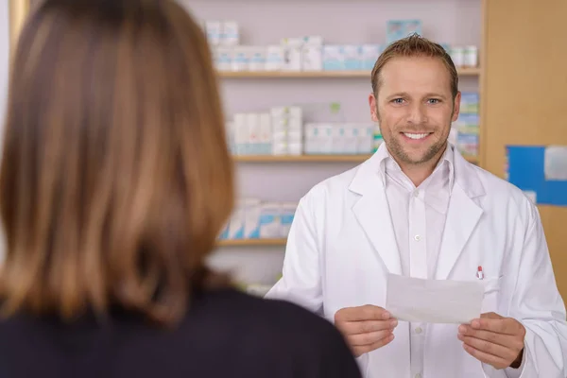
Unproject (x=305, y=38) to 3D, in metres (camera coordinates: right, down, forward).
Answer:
(0.14, -0.94, 4.08)

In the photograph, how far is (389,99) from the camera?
2.18 metres

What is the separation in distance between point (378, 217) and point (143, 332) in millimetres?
1478

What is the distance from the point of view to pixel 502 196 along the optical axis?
7.07 ft

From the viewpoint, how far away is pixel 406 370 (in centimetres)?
196

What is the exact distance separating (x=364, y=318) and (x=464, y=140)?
255 cm

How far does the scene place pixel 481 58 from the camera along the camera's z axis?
13.2ft

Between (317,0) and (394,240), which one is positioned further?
(317,0)

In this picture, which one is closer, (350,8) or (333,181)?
(333,181)

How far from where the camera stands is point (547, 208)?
3.97 metres

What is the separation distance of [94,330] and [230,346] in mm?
148

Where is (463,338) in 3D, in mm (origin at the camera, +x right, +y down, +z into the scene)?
(472, 393, 1708)

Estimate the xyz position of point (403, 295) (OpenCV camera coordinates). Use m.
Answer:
(0.31, 0.28, 1.69)

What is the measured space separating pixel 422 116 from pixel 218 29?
7.44ft

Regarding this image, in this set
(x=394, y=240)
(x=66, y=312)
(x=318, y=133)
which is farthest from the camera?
(x=318, y=133)

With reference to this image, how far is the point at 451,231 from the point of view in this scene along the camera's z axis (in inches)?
80.8

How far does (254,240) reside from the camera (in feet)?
13.4

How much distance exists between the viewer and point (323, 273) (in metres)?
2.17

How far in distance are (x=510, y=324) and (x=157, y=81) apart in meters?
1.32

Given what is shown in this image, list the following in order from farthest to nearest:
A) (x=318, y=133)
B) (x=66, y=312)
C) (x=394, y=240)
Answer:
(x=318, y=133) → (x=394, y=240) → (x=66, y=312)

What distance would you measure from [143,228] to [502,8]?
12.4 ft

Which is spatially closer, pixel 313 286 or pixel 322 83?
pixel 313 286

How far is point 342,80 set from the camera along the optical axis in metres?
4.34
